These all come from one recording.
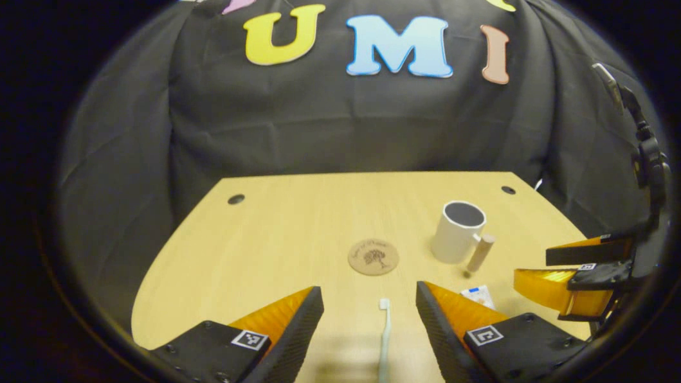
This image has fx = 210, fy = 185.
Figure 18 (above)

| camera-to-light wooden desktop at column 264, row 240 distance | 424 mm. |
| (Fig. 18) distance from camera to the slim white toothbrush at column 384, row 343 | 202 mm. |
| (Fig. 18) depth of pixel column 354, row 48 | 600 mm. |
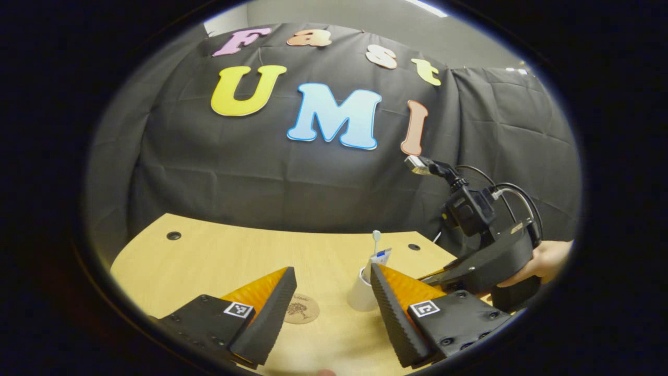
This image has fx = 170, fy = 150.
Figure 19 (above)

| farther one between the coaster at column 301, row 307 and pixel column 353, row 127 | Pixel column 353, row 127. |
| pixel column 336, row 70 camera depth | 626 mm. |
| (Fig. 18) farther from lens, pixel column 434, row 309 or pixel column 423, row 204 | Pixel column 423, row 204. |
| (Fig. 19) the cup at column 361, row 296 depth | 275 mm. |
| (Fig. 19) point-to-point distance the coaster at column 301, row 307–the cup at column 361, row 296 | 129 mm. |
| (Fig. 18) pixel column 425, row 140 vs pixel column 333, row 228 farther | Pixel column 425, row 140. |
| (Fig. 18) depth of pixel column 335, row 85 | 677 mm. |
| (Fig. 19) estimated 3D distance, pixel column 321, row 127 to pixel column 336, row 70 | 384 mm. |
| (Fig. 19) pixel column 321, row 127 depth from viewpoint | 691 mm. |
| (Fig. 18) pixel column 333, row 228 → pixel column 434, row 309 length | 377 mm. |
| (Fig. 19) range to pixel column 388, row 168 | 825 mm. |
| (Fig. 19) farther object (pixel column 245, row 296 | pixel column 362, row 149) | Pixel column 362, row 149. |
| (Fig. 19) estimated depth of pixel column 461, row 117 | 762 mm. |
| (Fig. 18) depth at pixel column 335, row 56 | 620 mm. |
